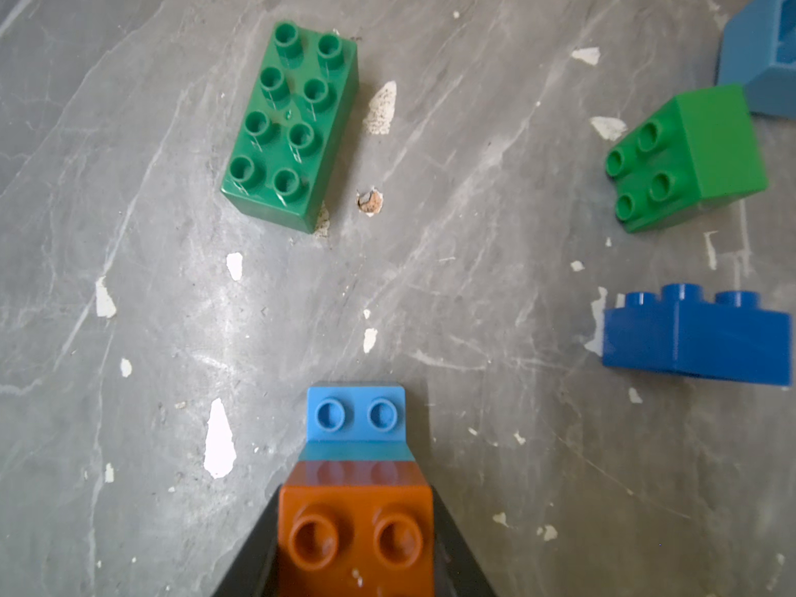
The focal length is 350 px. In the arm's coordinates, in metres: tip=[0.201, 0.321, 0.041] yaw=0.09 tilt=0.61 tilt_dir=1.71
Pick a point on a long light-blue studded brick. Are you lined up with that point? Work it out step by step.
Long light-blue studded brick: at (355, 415)
Spot straight below the gripper: (351, 503)
Gap right in the image ≈ 0.001 m
Gap up in the image ≈ 0.020 m
Image right, in the arm's axes = (cos(yaw), sin(yaw)) = (cos(0.09), sin(0.09)) = (0.996, 0.090)
Image up, in the arm's axes = (-sin(yaw), cos(yaw)) = (-0.090, 0.996)
Move = gap right · image right + gap up · image up = 0.001 · (0.996, 0.090) + 0.020 · (-0.090, 0.996) = (-0.001, 0.020) m
New position = tip + move = (0.201, 0.321) + (-0.001, 0.020) = (0.200, 0.341) m
Length of the move = √((-0.001)² + 0.020²) = 0.02002 m
Lined up (within 0.02 m)? 0.02002 ≥ 0.02, so no
